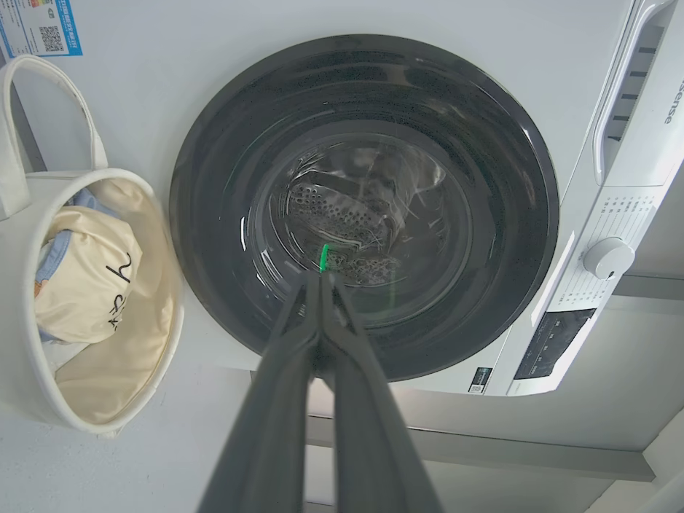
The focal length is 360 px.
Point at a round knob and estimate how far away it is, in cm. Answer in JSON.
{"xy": [607, 259], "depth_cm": 46.2}
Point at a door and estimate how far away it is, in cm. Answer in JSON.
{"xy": [367, 208], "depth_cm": 51.3}
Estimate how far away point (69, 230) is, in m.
0.38
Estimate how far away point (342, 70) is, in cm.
35.9
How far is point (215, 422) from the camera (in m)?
1.31
